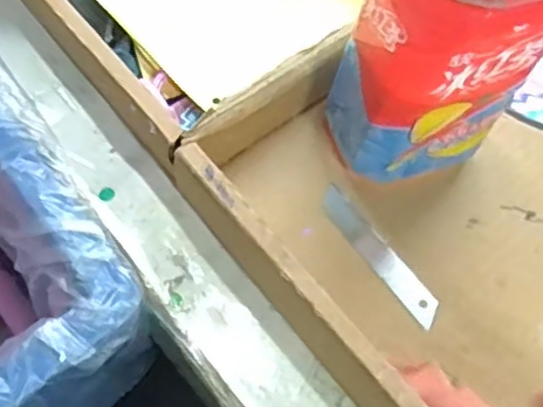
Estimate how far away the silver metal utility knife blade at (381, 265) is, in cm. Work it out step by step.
Endpoints: (324, 192), (434, 319)
Real span ≈ 10.0 cm
Span in the image = sqrt((434 - 324)^2 + (319 - 192)^2) = 168 px
Focal length ≈ 720 px
Depth = focal length * real span / span in the image = 720 * 10.0 / 168 = 42.9 cm
